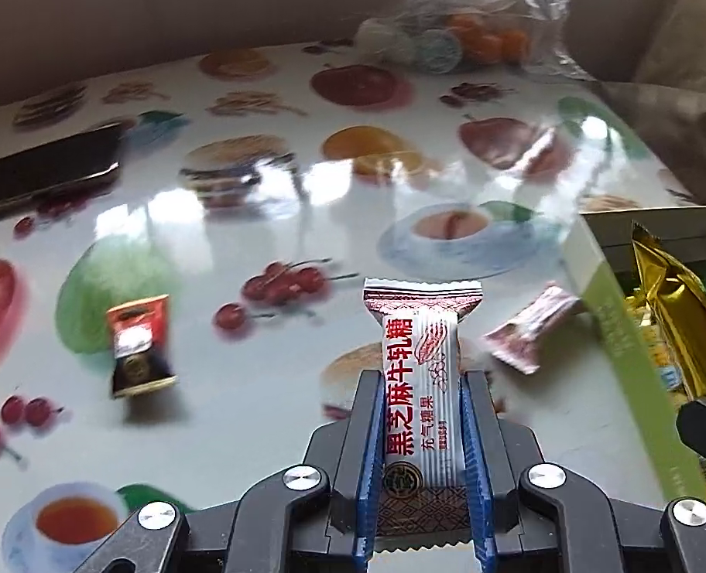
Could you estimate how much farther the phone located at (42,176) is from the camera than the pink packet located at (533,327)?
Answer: 0.088 m
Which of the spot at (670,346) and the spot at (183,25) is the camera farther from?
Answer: the spot at (183,25)
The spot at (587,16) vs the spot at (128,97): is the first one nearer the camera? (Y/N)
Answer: N
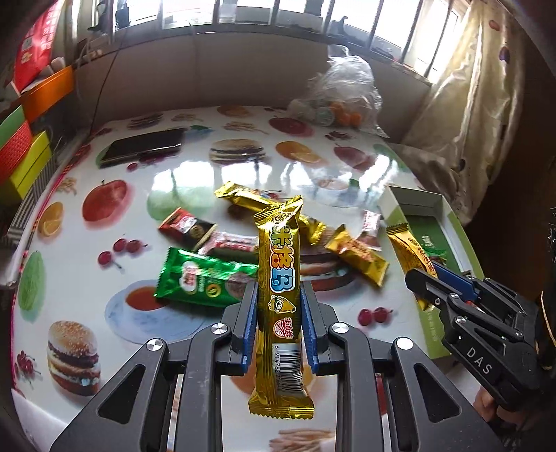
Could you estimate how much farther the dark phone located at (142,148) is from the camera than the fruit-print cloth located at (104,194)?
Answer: 0.060 m
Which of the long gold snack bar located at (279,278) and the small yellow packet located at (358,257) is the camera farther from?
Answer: the small yellow packet
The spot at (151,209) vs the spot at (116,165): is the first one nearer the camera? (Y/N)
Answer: Y
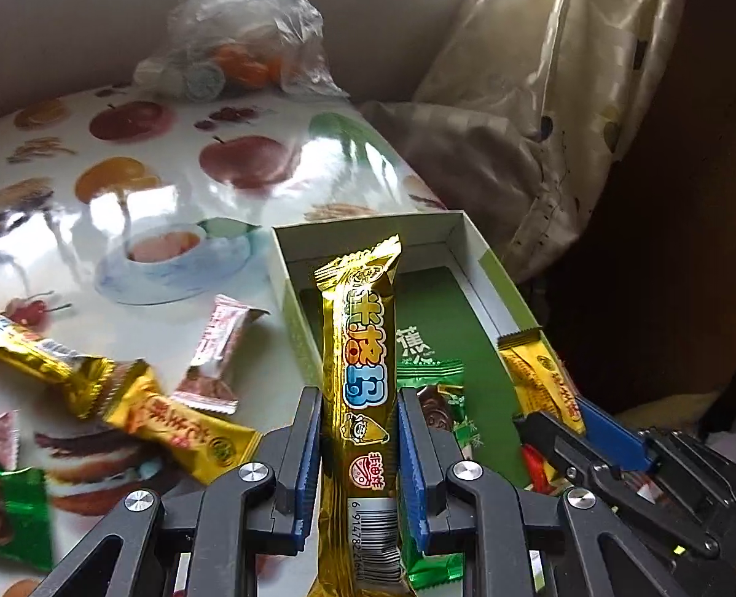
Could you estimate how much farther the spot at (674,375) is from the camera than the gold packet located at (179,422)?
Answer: 0.497 m
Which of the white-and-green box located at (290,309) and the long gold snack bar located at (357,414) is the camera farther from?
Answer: the white-and-green box
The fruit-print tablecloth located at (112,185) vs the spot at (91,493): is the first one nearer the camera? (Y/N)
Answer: N
